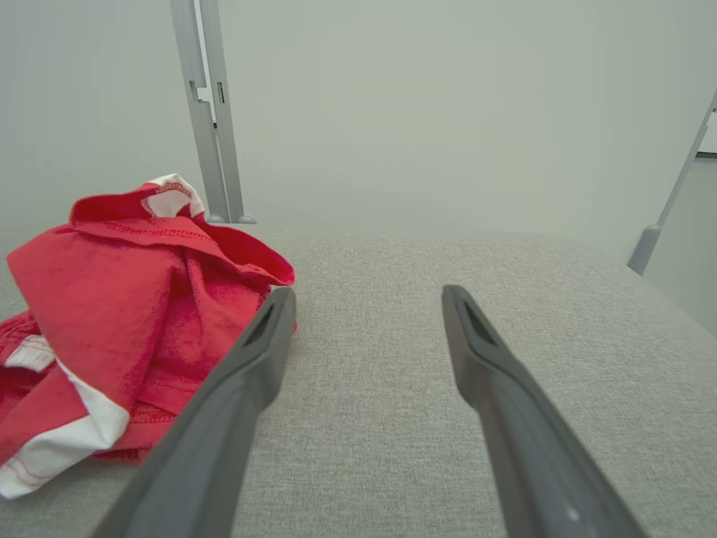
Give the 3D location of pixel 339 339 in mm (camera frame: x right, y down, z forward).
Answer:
(-14, 53, 279)

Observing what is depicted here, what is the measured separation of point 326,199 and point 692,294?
1609mm

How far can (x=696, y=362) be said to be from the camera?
0.285 meters

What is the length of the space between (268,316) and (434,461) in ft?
0.515

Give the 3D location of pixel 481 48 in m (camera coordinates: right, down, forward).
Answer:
(0.221, -0.395, 0.658)

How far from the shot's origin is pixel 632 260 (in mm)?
891

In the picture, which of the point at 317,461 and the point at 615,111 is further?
the point at 615,111

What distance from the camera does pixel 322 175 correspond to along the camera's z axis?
0.767 metres

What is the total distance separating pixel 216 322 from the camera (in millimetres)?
200

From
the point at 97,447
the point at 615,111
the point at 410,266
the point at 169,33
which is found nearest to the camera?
the point at 97,447

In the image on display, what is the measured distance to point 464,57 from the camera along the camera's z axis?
66.4cm

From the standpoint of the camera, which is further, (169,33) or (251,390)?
(169,33)

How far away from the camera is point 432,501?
188 millimetres

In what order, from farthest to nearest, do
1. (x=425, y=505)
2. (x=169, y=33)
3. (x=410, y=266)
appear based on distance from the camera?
(x=169, y=33), (x=410, y=266), (x=425, y=505)

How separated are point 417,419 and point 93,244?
210 millimetres

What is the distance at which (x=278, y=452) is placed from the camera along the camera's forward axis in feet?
0.666

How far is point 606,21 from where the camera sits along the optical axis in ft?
2.099

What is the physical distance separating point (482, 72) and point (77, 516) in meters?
0.789

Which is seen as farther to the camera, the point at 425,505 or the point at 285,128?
the point at 285,128

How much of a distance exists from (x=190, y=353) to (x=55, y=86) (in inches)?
30.50

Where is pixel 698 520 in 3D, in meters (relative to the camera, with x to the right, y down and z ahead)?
(0.177, 0.131, 0.184)

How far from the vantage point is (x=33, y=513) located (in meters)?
0.171

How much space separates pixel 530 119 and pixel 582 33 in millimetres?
161
